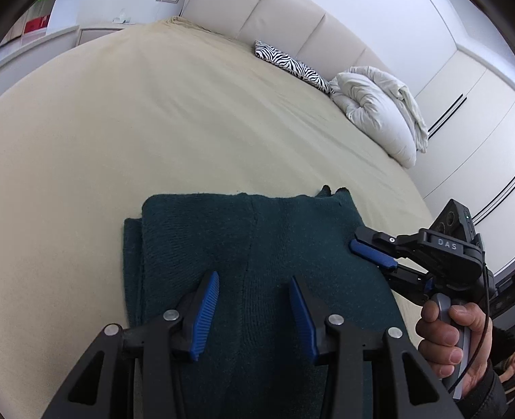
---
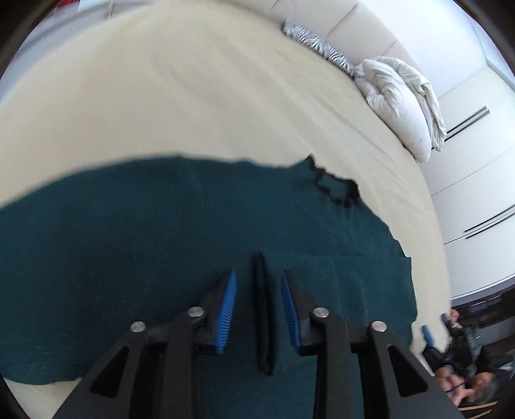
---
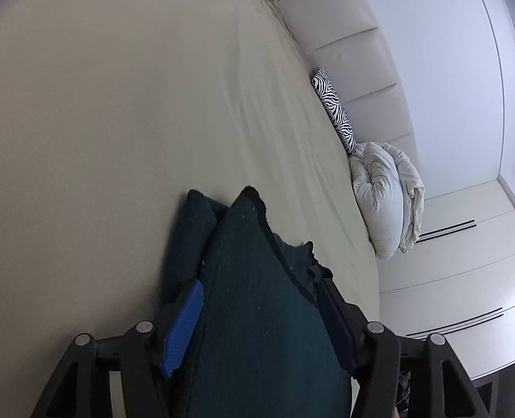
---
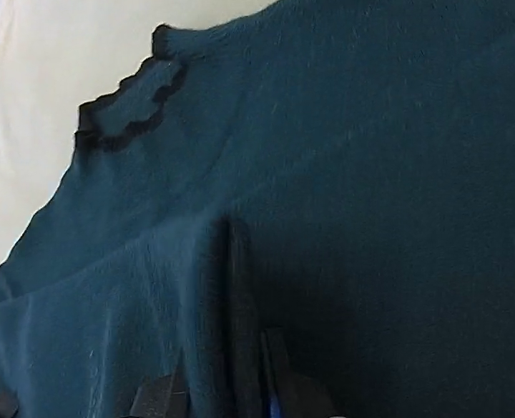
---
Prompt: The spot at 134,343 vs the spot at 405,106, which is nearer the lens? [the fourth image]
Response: the spot at 405,106

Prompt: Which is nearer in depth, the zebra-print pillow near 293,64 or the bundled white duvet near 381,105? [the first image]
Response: the bundled white duvet

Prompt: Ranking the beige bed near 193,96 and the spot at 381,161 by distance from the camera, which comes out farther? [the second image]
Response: the spot at 381,161

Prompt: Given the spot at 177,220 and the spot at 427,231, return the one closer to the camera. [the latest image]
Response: the spot at 427,231

